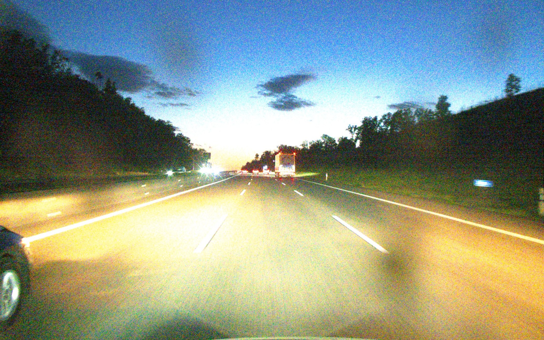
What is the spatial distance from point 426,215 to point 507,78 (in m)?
64.7

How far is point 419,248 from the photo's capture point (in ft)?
28.0

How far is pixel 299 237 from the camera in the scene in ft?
31.8

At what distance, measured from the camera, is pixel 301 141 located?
243 ft

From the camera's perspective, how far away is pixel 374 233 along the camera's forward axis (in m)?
10.3

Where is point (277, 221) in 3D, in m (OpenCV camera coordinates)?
(0.03, 1.41, 12.60)

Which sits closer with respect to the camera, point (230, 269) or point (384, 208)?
point (230, 269)

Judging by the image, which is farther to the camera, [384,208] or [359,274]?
[384,208]

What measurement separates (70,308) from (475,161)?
32.9 meters

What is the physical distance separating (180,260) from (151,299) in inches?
84.6

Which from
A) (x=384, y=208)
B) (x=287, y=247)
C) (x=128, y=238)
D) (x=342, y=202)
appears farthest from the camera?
(x=342, y=202)

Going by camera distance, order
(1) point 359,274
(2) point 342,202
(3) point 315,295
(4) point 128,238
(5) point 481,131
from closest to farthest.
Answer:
(3) point 315,295 < (1) point 359,274 < (4) point 128,238 < (2) point 342,202 < (5) point 481,131

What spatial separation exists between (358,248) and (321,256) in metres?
1.22

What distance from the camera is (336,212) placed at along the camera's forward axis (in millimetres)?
14767

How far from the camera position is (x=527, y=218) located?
1364cm

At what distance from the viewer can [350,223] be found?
39.6ft

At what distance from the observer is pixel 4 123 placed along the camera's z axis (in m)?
56.1

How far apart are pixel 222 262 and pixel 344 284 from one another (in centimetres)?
216

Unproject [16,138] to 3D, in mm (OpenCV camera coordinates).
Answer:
(-32216, -3372, 56614)

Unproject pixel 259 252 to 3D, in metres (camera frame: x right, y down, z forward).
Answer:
(-0.29, 1.40, 7.92)

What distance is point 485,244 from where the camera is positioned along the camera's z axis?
902cm

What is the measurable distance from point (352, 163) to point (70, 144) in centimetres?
4627

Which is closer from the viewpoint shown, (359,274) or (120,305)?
(120,305)
